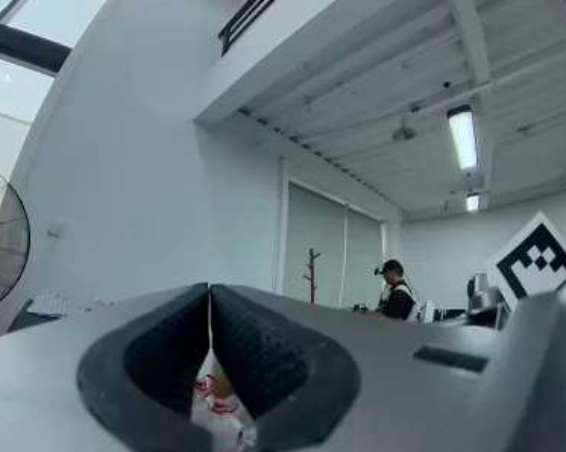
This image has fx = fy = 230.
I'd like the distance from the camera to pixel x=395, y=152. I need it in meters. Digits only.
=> 3.36
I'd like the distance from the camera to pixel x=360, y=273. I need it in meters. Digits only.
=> 5.11
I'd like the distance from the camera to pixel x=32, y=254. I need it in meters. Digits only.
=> 1.00
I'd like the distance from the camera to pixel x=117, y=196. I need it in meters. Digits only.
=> 1.47
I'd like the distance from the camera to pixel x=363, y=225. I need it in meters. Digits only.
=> 5.32
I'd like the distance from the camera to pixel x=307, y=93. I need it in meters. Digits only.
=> 2.12
